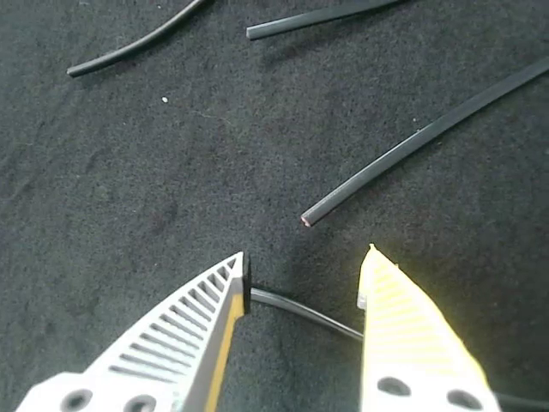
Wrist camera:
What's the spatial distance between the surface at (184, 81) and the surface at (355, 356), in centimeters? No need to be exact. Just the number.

12

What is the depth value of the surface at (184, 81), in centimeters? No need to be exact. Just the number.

16

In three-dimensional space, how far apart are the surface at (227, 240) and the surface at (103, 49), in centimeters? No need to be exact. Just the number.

10

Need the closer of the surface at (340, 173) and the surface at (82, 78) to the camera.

surface at (340, 173)

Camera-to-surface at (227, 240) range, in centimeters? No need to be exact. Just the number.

14

